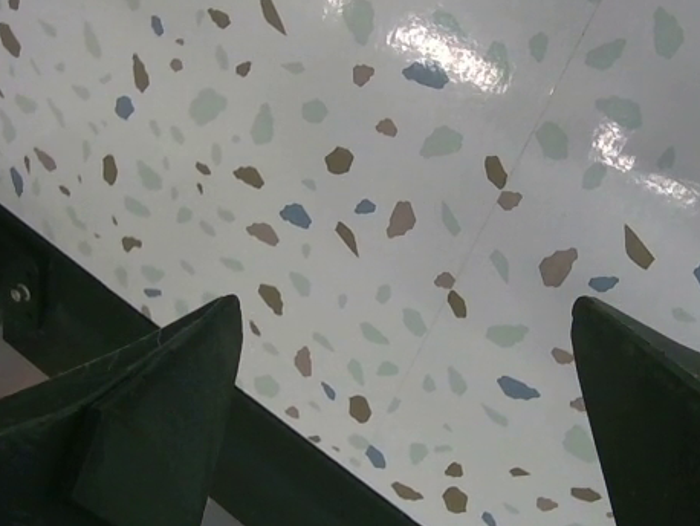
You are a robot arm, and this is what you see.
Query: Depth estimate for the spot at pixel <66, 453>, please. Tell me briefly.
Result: In this image, the depth of the spot at pixel <66, 453> is roughly 7.8 centimetres.
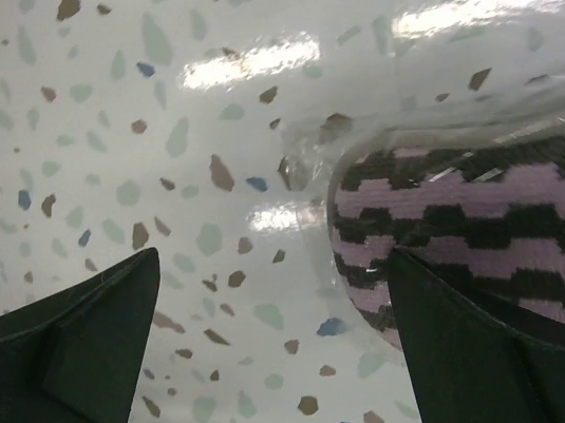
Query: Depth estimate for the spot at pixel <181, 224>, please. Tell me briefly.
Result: In this image, the depth of the spot at pixel <181, 224> is roughly 24.1 centimetres.
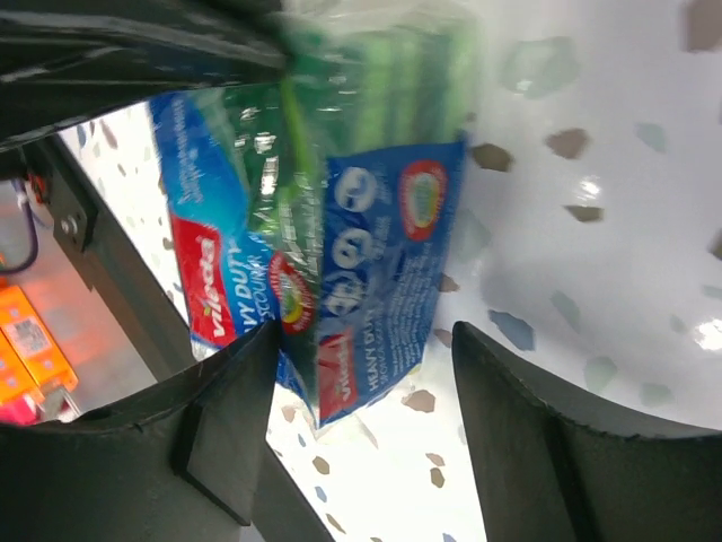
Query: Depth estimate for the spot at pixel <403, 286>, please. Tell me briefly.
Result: In this image, the depth of the spot at pixel <403, 286> is roughly 14.5 centimetres.
